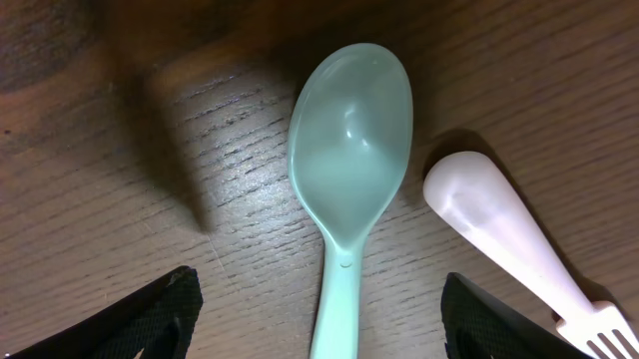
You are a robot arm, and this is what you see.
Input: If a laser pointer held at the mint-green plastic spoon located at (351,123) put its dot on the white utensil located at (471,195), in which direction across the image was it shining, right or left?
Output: Right
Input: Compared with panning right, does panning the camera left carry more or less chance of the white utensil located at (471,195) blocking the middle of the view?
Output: Less
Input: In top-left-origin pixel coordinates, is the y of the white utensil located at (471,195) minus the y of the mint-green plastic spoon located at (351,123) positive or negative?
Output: Positive
